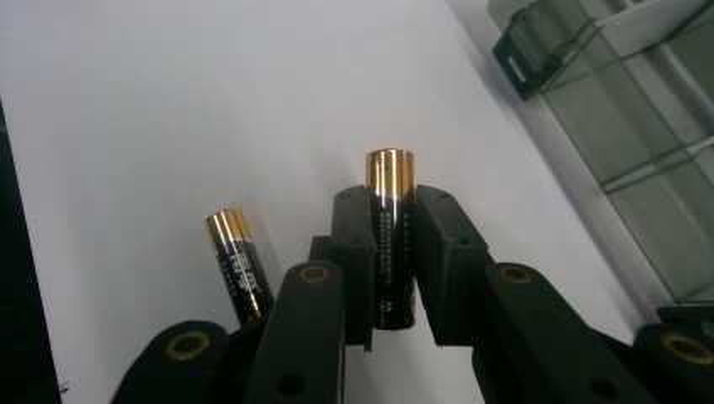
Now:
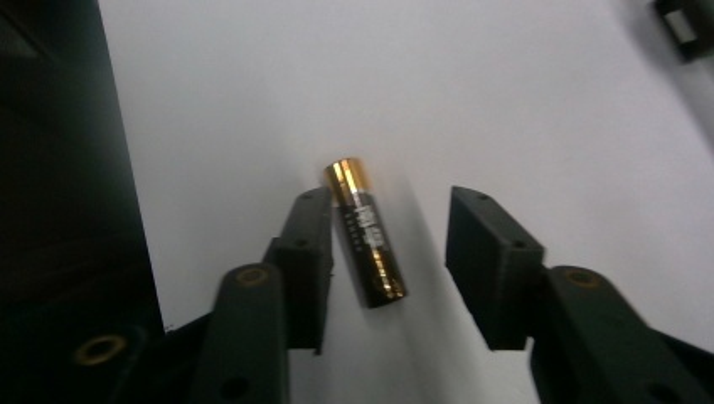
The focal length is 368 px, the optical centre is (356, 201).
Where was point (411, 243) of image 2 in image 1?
hidden
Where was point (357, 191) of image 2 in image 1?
[235, 238]
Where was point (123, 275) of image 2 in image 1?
[18, 338]
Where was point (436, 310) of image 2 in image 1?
hidden
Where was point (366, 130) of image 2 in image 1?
[249, 179]
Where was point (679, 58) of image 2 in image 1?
[522, 94]
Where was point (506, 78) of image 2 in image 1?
[374, 122]
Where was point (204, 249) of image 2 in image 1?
[99, 305]
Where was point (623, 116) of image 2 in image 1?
[479, 149]
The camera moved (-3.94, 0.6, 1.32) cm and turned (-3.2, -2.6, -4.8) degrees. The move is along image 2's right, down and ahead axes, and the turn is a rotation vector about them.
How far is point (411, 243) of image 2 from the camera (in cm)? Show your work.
In image 1: hidden, so can't triangulate
Depth: about 12.9 cm
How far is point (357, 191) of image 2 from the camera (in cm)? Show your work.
In image 1: (235, 238)
Lens distortion: small
Corrected for the turn = (235, 238) rotated by (3.2, 2.6, 4.8) degrees = (252, 208)
Disparity in x = 252 - 357 = -105 px
Pixels from centre = 252 - 356 = -104 px
Depth = (focal length * move right - pixels from centre * move ahead) / disparity = (368 * (-3.94) - (-104) * 1.32) / (-105) = (-1449.92 - (-137.28)) / (-105) = -1312.64 / (-105) = 12.5 cm
